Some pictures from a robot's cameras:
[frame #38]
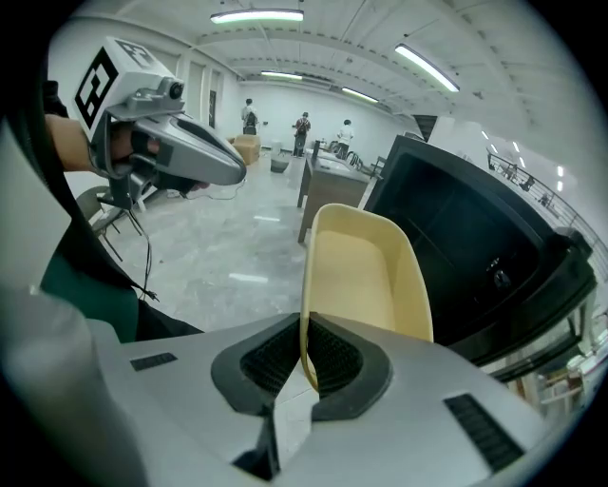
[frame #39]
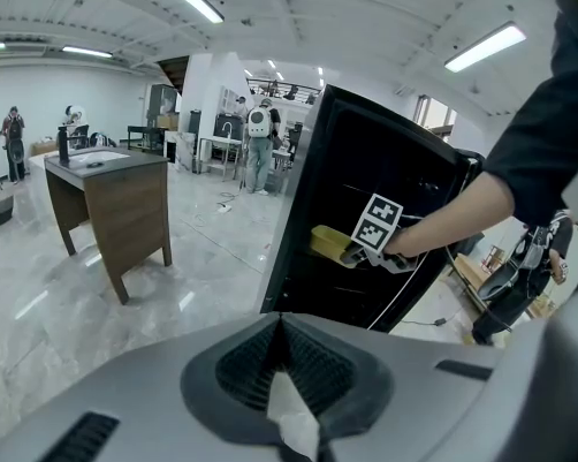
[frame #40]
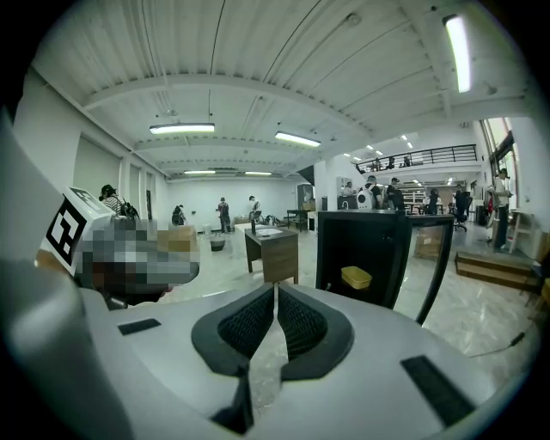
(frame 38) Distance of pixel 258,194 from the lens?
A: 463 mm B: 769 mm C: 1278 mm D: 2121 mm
D
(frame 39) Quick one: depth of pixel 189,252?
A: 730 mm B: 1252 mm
B
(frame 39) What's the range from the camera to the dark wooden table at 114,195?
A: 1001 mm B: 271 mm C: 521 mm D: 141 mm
C
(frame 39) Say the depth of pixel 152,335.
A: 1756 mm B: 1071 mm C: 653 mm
C
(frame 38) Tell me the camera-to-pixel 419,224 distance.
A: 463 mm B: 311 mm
B
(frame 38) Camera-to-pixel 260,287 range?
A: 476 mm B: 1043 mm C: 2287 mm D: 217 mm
B
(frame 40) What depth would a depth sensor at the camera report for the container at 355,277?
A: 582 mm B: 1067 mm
A
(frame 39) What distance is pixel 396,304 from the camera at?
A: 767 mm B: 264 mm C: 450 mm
C
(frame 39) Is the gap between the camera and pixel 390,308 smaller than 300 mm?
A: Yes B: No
B
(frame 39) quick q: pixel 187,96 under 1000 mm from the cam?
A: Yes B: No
B
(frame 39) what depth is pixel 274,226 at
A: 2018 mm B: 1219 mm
A
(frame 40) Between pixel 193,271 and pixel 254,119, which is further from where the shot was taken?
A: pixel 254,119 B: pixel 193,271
A
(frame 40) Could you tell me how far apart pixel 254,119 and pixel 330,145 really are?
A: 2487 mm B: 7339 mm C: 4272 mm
A
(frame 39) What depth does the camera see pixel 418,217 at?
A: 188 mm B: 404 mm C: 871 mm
B
